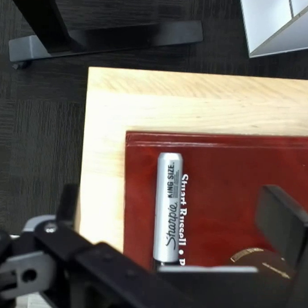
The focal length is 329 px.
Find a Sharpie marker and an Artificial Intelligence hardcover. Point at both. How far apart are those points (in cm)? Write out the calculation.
Sharpie marker: pixel (168, 206), depth: about 27.7 cm
Artificial Intelligence hardcover: pixel (232, 188), depth: about 28.7 cm
Offset in the image plane: about 5.9 cm
Depth offset = 28.7 - 27.7 = 1.0 cm
Straight-line distance = sqrt(offset in the image plane^2 + depth offset^2) = sqrt(5.9^2 + 1.0^2) = 6.0 cm
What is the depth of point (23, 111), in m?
1.198
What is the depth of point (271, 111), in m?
0.324
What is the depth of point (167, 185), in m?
0.277
